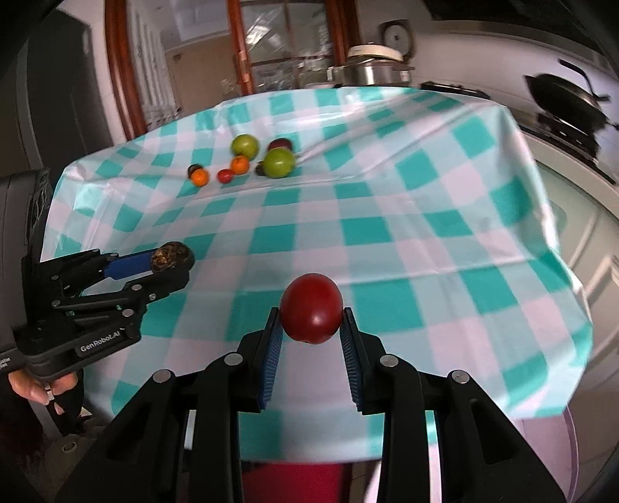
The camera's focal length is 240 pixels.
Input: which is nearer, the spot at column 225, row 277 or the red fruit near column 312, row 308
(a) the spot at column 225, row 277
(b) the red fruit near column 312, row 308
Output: b
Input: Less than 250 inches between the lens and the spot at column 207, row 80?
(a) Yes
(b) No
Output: a
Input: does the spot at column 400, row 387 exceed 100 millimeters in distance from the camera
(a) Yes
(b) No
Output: b
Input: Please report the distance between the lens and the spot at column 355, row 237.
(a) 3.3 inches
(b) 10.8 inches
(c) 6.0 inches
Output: b
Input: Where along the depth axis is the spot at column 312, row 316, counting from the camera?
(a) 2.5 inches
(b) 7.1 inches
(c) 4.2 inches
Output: c
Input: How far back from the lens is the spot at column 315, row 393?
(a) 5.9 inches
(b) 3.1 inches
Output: a
